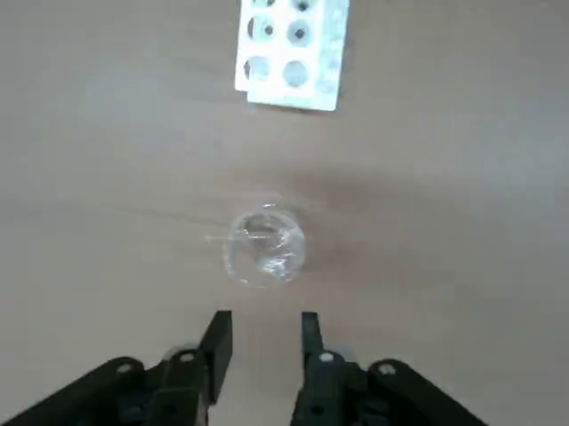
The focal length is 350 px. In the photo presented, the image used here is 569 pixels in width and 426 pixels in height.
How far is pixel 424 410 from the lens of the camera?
0.275ft

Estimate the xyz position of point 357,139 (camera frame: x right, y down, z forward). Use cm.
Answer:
(8.4, -9.2, 40.3)

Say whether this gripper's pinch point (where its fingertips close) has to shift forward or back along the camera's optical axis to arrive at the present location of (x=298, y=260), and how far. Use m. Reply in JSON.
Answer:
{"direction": "forward", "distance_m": 0.278}

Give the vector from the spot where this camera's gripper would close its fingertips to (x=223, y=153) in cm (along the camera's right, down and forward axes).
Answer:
(-6.5, -12.7, 25.2)

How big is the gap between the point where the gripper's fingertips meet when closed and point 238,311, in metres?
0.31

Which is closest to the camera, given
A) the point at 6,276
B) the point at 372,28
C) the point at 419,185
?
the point at 372,28

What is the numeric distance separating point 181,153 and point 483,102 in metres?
0.35

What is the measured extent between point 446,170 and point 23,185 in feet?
1.68

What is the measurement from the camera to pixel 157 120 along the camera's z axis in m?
0.40

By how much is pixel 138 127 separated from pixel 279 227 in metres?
0.20

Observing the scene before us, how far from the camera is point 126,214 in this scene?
424mm

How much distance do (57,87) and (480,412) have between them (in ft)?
2.25

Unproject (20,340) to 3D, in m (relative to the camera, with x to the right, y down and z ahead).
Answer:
(-0.357, 0.165, 0.460)

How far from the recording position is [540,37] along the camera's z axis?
379 mm

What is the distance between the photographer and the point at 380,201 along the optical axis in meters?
0.42

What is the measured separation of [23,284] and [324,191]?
0.41 meters

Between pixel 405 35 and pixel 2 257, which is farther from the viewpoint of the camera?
pixel 2 257

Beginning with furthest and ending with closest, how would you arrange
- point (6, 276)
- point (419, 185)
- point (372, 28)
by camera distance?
point (6, 276) > point (419, 185) > point (372, 28)

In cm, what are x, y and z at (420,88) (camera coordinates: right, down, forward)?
(15.3, -14.8, 39.1)

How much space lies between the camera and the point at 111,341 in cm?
46.0

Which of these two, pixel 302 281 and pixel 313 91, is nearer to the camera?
pixel 313 91

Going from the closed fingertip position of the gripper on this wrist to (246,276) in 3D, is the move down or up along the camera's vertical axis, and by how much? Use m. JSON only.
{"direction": "down", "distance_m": 0.024}

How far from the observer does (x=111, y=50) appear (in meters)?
0.39

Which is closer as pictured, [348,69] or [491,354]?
[348,69]

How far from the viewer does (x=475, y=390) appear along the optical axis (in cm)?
47.0

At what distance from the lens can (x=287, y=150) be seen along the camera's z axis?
1.334ft

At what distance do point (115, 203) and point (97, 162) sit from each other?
53mm
